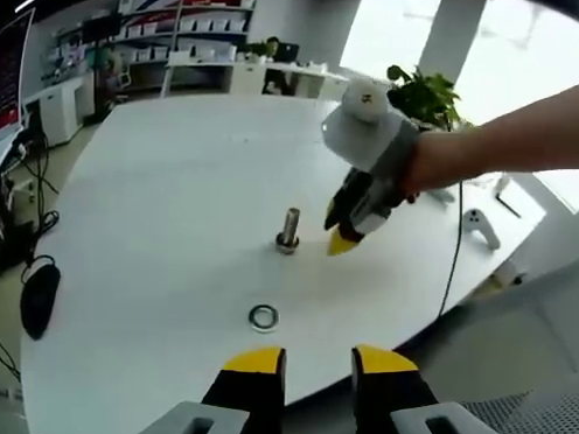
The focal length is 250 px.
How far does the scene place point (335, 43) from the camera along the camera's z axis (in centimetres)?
366.4

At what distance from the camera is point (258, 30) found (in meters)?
3.869

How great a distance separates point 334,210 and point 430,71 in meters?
3.065

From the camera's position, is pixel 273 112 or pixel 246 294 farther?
pixel 273 112

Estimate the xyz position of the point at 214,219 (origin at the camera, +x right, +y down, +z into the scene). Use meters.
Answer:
(-0.121, 0.003, 0.387)

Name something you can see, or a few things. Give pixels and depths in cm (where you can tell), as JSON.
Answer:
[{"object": "large round white table", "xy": [159, 211], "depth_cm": 38.0}, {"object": "short silver threaded metal stud", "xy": [288, 230], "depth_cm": 34.1}, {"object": "grey mesh chair seat", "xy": [532, 422]}, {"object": "black computer mouse", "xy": [40, 296]}, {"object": "green potted plant", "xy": [420, 95], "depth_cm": 80.6}, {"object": "flat silver ring-shaped washer", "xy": [264, 317]}]

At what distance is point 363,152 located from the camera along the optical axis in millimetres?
199

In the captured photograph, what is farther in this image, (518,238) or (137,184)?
(518,238)

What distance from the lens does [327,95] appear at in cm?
315.2

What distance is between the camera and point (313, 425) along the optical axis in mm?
179

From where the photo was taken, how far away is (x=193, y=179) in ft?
1.534

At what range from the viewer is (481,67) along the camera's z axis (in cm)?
168.7

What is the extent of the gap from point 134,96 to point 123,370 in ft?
15.898

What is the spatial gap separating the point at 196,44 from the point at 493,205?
517.1 centimetres

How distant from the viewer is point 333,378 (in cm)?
22.3

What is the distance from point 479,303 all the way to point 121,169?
75.1 cm

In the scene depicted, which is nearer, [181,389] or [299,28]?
[181,389]

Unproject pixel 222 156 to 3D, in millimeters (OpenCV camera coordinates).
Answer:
(-157, -141, 553)
